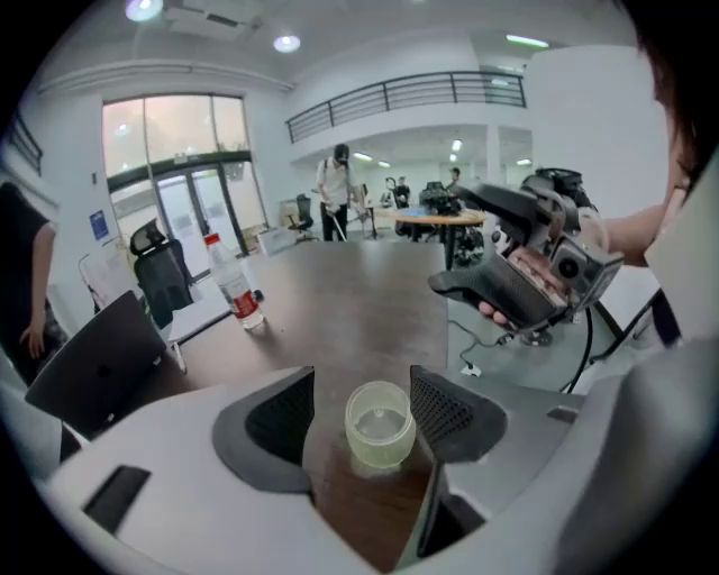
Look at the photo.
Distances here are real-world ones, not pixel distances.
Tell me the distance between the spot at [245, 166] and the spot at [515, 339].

5723 millimetres

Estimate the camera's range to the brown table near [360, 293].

447 millimetres

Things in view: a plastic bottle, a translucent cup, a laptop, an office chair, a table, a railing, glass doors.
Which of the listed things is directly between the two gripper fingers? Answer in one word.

Cup

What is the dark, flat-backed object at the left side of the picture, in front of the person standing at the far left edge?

It is an open laptop seen from behind its screen.

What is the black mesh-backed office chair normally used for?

It is normally used for sitting on, such as while working at a desk.

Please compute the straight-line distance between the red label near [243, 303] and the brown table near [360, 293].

283 millimetres

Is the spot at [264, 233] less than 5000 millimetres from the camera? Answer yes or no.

yes

